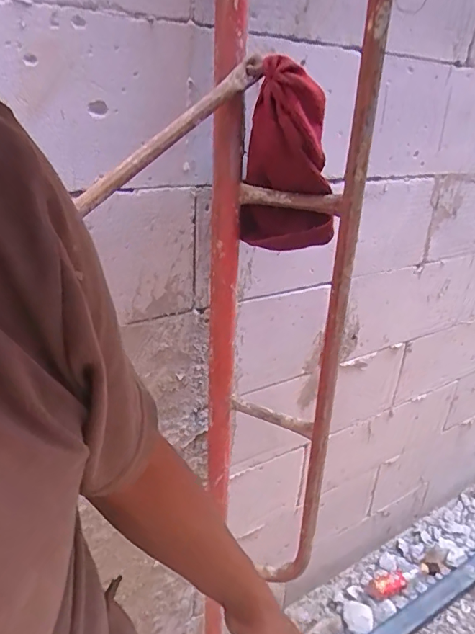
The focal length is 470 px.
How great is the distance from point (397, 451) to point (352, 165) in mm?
966

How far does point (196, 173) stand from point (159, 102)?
0.350ft

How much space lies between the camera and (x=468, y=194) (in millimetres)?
1024

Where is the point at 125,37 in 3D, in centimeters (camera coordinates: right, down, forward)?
(-12.8, -31.9, 53.7)

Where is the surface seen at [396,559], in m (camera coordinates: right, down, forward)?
(0.483, 0.734, 1.426)

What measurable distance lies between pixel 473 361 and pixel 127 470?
49.92 inches

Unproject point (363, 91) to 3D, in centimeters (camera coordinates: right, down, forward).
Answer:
(14.2, -25.4, 53.0)

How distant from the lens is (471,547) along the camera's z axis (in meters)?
1.468

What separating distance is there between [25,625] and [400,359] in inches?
42.07

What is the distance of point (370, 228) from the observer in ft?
3.018

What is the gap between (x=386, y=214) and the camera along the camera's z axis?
3.007 ft

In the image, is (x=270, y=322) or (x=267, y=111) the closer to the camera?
(x=267, y=111)

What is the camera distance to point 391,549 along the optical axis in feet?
4.794

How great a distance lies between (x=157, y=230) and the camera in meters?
0.675

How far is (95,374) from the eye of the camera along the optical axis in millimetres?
198

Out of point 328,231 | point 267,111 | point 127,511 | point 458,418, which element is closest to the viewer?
point 127,511

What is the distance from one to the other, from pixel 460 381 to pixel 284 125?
3.410 feet

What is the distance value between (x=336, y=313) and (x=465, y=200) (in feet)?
1.975

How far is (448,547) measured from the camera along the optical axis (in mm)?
1465

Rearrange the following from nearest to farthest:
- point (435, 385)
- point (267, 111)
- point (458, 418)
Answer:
point (267, 111)
point (435, 385)
point (458, 418)

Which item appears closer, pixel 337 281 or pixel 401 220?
pixel 337 281

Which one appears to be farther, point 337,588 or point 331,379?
point 337,588

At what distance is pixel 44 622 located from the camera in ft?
0.641
